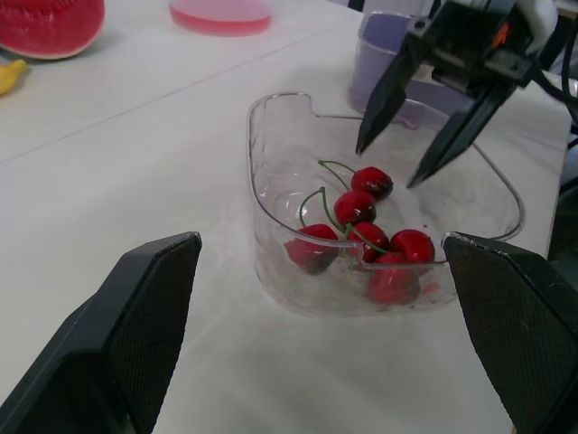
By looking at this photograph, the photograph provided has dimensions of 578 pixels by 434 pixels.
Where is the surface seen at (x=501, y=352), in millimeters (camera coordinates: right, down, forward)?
(44, 28, 74)

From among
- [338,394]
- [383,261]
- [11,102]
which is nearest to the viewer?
[338,394]

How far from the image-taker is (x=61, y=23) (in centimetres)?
40.6

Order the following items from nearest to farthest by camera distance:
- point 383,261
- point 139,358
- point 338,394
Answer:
point 139,358 → point 338,394 → point 383,261

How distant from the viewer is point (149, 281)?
68mm

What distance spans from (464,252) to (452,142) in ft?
0.454

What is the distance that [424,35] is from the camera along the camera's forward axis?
20.1cm

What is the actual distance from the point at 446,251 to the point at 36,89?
0.419 metres

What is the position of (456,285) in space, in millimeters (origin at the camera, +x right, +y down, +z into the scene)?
(45, 18, 96)

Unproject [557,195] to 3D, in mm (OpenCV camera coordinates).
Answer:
(250, -21, 330)

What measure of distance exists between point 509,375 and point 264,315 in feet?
0.484

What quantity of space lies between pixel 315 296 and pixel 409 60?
0.518 feet

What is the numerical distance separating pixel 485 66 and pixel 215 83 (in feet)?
1.004

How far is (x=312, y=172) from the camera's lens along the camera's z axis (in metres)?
0.297

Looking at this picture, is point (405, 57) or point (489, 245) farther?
point (405, 57)

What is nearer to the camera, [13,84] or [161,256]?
[161,256]

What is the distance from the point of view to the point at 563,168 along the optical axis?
373 millimetres

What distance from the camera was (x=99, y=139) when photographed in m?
0.310

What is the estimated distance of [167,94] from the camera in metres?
0.383

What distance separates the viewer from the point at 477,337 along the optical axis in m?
0.084

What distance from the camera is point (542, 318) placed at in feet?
0.205

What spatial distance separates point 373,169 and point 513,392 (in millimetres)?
230
